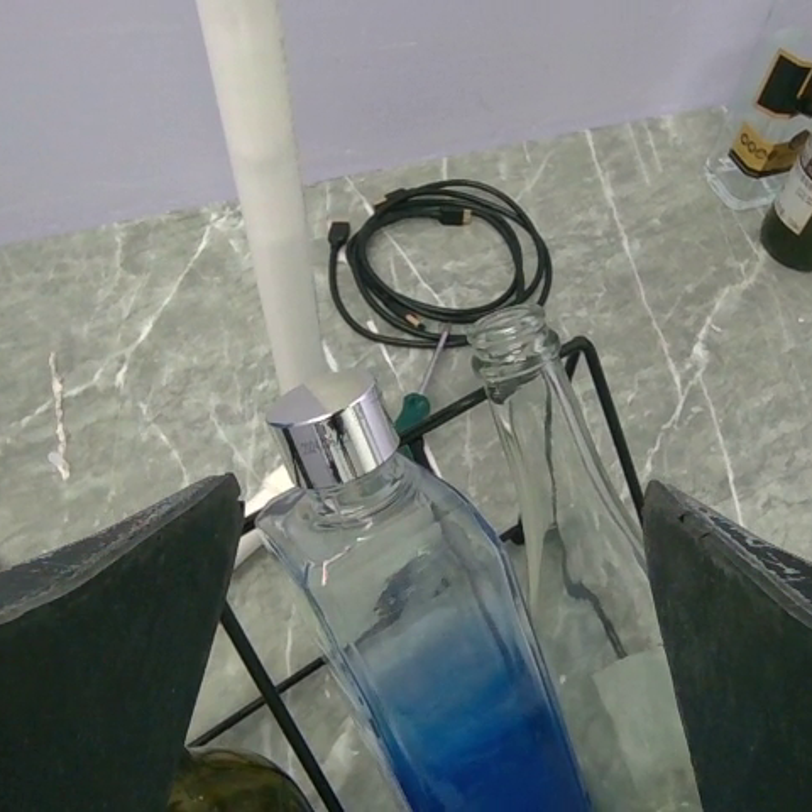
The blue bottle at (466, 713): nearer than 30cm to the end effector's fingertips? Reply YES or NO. YES
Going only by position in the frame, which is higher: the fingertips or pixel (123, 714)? the fingertips
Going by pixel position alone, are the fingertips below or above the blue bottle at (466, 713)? above
